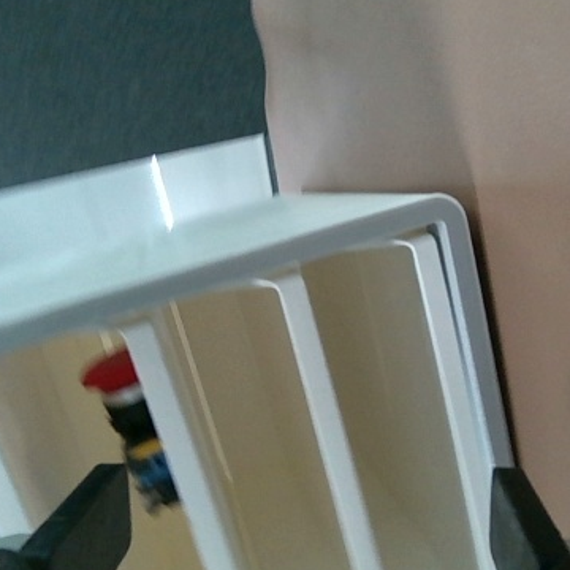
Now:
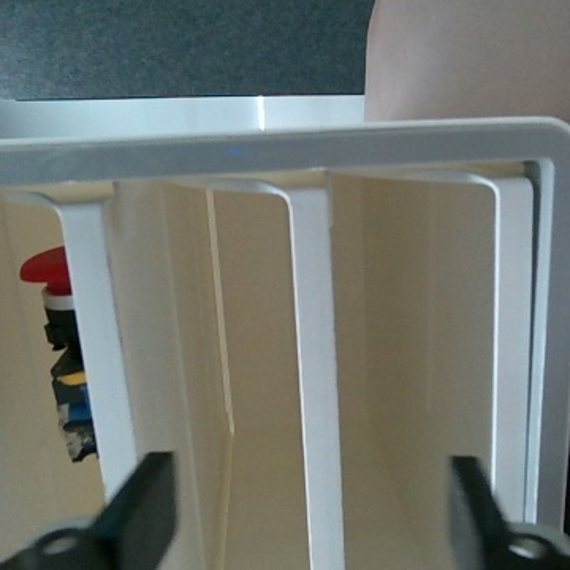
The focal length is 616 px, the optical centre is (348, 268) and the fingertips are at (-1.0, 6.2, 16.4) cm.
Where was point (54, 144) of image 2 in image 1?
[118, 286]
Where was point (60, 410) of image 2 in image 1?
[132, 478]
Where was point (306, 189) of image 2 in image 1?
[286, 277]
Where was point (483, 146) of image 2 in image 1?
[399, 222]
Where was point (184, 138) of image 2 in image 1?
[203, 265]
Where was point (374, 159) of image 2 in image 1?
[329, 245]
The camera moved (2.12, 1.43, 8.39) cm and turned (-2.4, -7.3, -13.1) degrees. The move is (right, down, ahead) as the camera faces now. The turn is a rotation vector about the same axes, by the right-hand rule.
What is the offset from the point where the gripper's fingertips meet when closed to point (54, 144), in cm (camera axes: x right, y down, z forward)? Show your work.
Match in image 1: (118, 286)
Lens distortion: small
Corrected for the turn = (118, 286) rotated by (2.4, 7.3, 13.1) degrees = (208, 218)
Disparity in x = 208 − 54 = 154 px
Pixels from centre = 208 − 348 = -140 px
Depth = (focal length × move right − pixels from centre × move ahead) ÷ disparity = (616 × 2.12 − (-140) × 8.39) ÷ 154 = (1305.92 − (-1174.6)) ÷ 154 = 2480.52 ÷ 154 = 16.1 cm
Right of the camera = (x − centre x) × depth ÷ focal length = (54 − 348) × 16.1 ÷ 616 = -7.7 cm
Down from the camera = (y − centre y) × depth ÷ focal length = (144 − 268) × 16.1 ÷ 616 = -3.2 cm
Offset = (right, down, depth) − fingertips = (-7.7, -3.2, 16.1) − (-1.0, 6.2, 16.4) = (-6.7, -9.4, -0.3) cm
If I closed now, would that point be between the fingertips? no
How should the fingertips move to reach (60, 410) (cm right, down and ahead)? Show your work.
Match in image 1: (132, 478)
Lens distortion: small
Corrected for the turn = (132, 478) rotated by (2.4, 7.3, 13.1) degrees = (182, 399)
Disparity in x = 182 − 60 = 122 px
Pixels from centre = 182 − 348 = -166 px
Depth = (focal length × move right − pixels from centre × move ahead) ÷ disparity = (616 × 2.12 − (-166) × 8.39) ÷ 122 = (1305.92 − (-1392.74)) ÷ 122 = 2698.66 ÷ 122 = 22.1 cm
Right of the camera = (x − centre x) × depth ÷ focal length = (60 − 348) × 22.1 ÷ 616 = -10.3 cm
Down from the camera = (y − centre y) × depth ÷ focal length = (410 − 268) × 22.1 ÷ 616 = 5.1 cm
Offset = (right, down, depth) − fingertips = (-10.3, 5.1, 22.1) − (-1.0, 6.2, 16.4) = (-9.3, -1.1, 5.7) cm
If I closed now, would that point be between the fingertips? no
